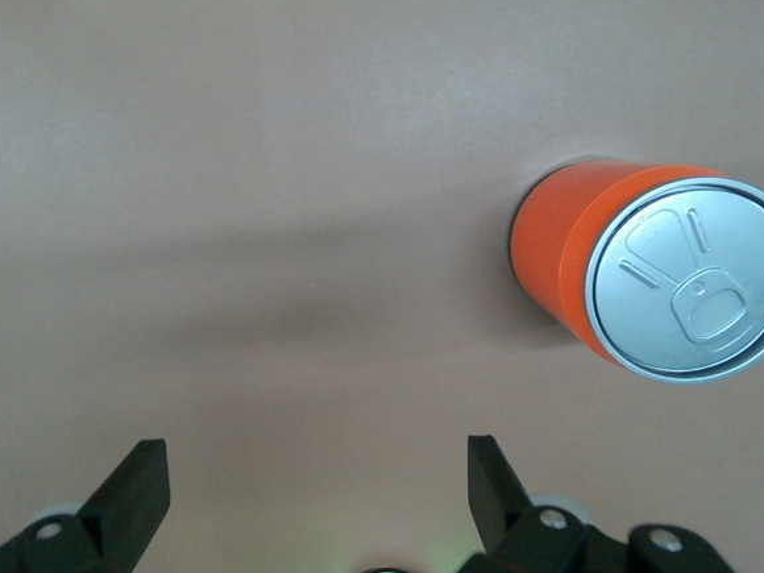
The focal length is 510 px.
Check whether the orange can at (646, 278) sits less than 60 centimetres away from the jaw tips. yes
